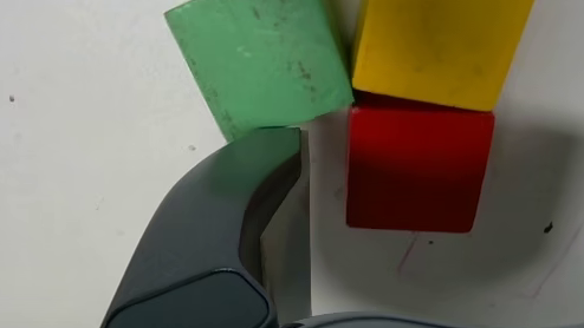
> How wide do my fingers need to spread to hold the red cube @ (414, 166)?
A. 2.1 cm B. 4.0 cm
B
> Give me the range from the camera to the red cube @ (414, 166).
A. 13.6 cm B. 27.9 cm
A
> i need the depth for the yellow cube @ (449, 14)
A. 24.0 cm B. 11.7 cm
B
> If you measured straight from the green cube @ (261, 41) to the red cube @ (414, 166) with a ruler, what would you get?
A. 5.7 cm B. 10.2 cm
A
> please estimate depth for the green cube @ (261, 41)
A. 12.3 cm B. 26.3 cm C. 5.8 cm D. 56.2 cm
A
